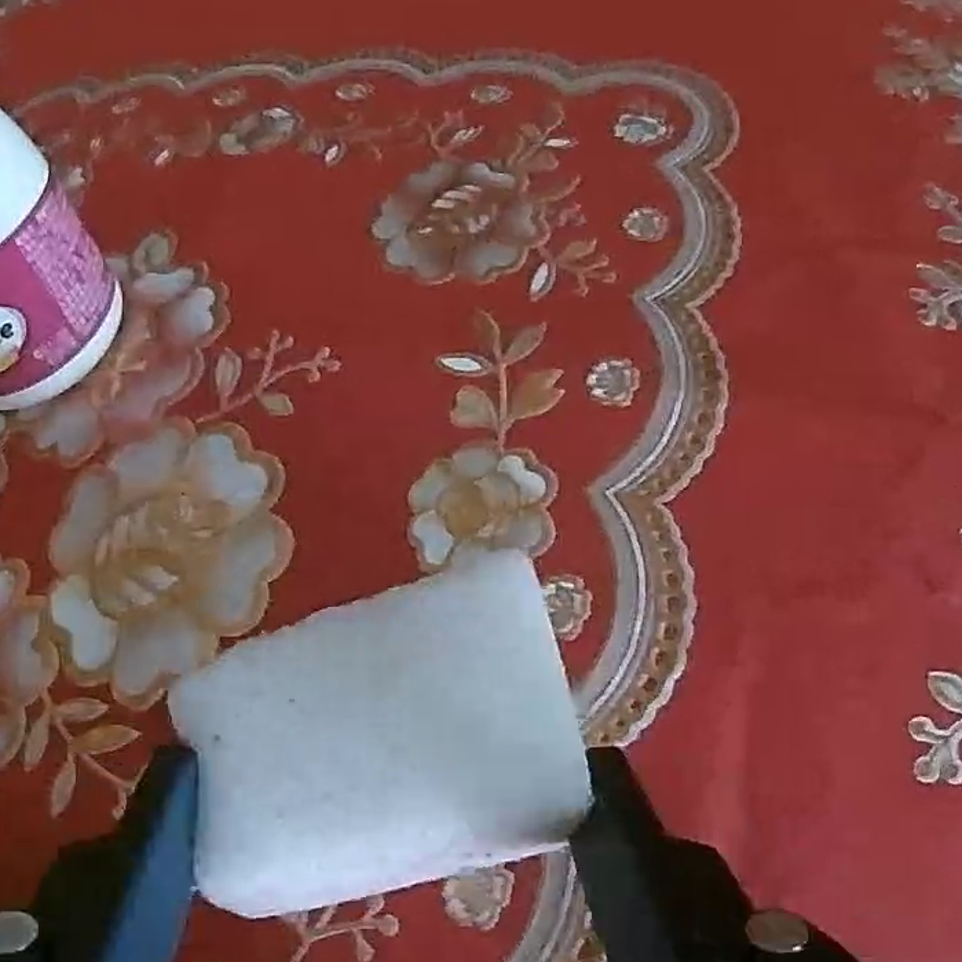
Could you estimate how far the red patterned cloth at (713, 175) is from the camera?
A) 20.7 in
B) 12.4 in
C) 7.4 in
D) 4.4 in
C)
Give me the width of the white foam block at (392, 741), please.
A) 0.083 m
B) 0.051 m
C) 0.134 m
B)
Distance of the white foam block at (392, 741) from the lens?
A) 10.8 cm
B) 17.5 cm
A)
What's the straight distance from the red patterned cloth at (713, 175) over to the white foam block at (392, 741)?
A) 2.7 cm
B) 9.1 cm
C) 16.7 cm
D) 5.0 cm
C)
